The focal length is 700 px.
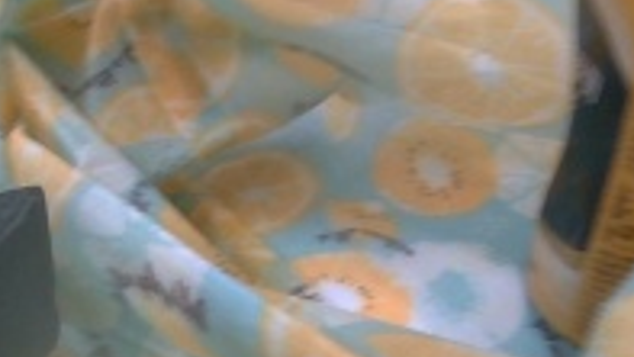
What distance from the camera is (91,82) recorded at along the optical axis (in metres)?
0.210

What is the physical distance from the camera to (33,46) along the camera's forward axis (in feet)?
0.649

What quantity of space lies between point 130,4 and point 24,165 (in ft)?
0.228

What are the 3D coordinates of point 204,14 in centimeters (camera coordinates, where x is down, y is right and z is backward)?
(-5.2, -3.6, -22.1)

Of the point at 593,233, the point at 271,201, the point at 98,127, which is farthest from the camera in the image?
the point at 271,201

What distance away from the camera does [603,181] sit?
16.3cm

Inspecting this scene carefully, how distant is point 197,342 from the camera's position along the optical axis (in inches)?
4.92

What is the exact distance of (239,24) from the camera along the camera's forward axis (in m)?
0.223

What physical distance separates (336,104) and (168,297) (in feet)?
0.485

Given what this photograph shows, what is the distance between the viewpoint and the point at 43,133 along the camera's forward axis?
18.9 cm

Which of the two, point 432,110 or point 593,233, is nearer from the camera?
point 593,233

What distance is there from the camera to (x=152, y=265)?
13.1 centimetres

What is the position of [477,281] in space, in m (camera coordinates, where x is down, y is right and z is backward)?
(0.032, 0.051, -0.221)

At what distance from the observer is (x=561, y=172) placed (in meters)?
0.179

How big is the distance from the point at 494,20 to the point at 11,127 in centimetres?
14.2

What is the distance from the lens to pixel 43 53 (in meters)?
0.200

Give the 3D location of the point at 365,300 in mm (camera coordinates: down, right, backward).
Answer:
(38, 15, -218)

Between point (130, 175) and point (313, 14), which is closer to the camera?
point (130, 175)

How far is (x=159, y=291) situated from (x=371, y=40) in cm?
12.2

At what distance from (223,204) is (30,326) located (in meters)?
0.161

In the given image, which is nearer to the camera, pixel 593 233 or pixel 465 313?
pixel 593 233

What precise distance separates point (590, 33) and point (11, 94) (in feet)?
0.481

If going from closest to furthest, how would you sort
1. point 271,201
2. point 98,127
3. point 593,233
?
point 593,233
point 98,127
point 271,201
